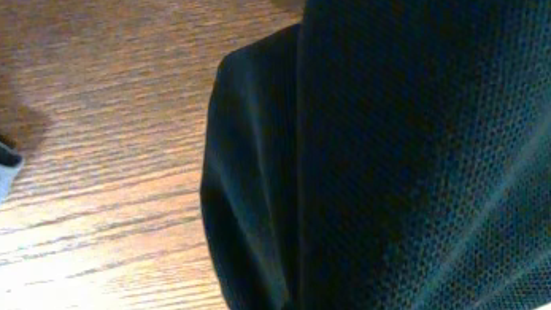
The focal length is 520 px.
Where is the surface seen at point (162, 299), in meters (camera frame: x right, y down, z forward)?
(-0.039, 0.051, 0.189)

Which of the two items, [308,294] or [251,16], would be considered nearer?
[308,294]

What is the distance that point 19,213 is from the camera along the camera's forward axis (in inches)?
6.94

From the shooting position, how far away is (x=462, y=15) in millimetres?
74

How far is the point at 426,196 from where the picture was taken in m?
0.072

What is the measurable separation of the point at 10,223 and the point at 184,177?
2.29 inches

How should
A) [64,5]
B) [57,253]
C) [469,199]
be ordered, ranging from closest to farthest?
[469,199] → [64,5] → [57,253]

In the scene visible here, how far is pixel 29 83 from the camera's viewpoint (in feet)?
0.539

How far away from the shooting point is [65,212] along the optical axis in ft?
0.581

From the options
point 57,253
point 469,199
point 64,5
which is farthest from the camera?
point 57,253

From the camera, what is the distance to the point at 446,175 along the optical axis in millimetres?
72

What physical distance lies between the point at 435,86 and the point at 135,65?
114mm

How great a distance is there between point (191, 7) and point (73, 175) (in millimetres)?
66

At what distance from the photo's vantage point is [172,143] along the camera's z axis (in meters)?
0.172

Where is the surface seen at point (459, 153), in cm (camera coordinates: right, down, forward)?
(2.7, 0.0, 7.2)

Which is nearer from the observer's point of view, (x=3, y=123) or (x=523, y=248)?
(x=523, y=248)

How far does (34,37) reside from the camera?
0.160 meters

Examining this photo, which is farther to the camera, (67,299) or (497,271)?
(67,299)

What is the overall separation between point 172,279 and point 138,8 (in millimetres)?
92

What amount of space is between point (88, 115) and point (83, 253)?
48mm

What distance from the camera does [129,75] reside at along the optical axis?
16.5 centimetres

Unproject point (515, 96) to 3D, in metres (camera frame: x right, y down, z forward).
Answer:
(0.035, -0.009, 0.073)

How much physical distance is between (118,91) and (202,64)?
28mm
